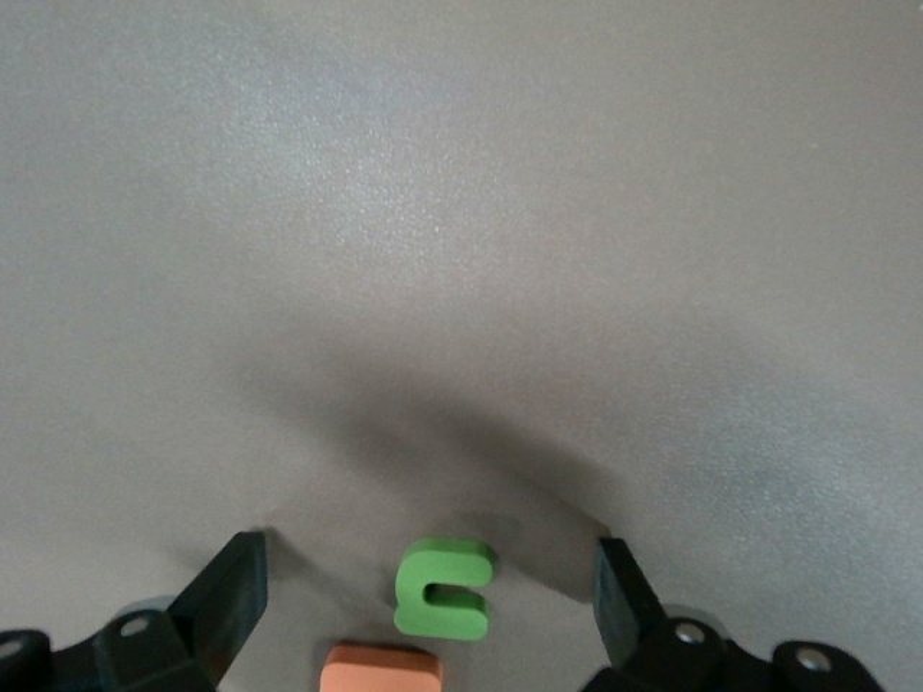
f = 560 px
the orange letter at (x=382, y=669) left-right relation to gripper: Left.
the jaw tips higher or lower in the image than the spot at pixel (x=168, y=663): Higher.
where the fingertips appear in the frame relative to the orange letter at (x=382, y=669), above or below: Above.
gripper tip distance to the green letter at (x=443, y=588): 1.7 centimetres.
